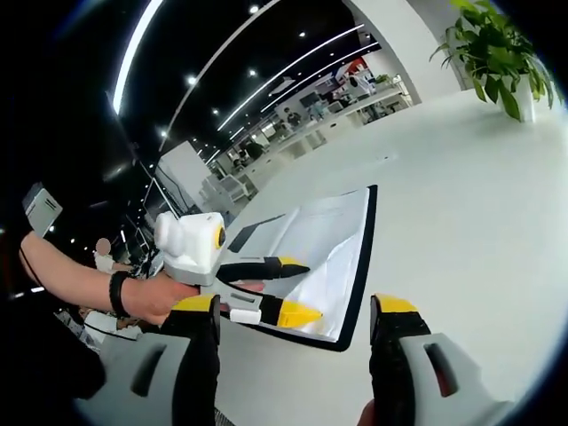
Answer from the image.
Query: What's the range from the camera to the spot at pixel (332, 350)? Measure in inches.
Result: 6.2
Query: please estimate depth for the spot at pixel (256, 341)
Measure in inches.
Result: 8.8
Query: Is the gap between the camera and the spot at pixel (435, 234) smaller than 3.8 inches? True or false?
Result: False
Query: Need the farther of the spot at pixel (384, 87) and the spot at pixel (331, 128) from the camera.
Result: spot at pixel (384, 87)
Query: Depth reading at the spot at pixel (343, 95)? Measure in inches.
Result: 151.3
